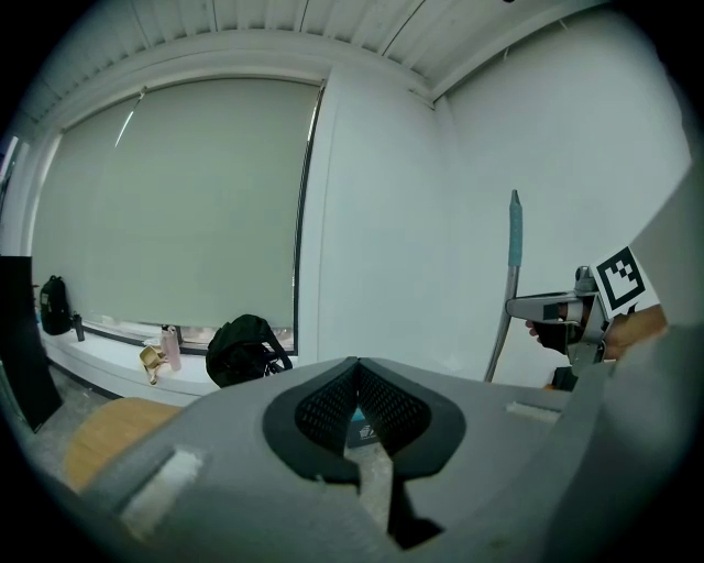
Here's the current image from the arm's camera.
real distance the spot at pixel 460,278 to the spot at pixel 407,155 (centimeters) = 93.4
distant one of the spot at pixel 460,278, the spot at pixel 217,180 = spot at pixel 460,278
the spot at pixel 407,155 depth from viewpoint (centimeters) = 96.3
